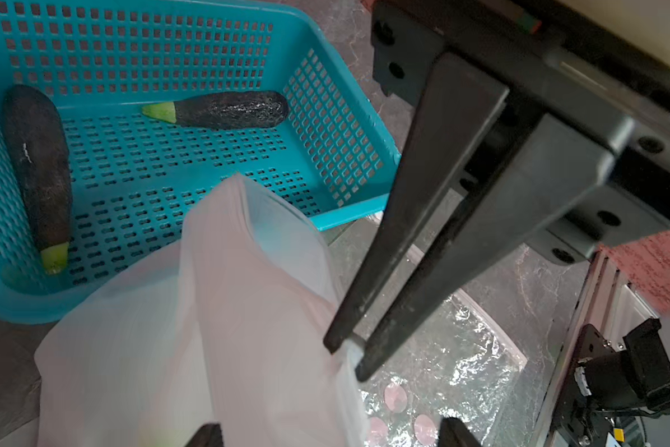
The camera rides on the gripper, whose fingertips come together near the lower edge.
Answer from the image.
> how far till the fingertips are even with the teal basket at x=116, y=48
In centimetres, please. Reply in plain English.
In the pointing direction, the distance still to close between the jaws and the teal basket at x=116, y=48 is 32.9 centimetres.
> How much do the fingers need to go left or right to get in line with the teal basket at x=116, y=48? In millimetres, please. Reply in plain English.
Laterally, the teal basket at x=116, y=48 lies away from the gripper tips by 204 millimetres to the left.
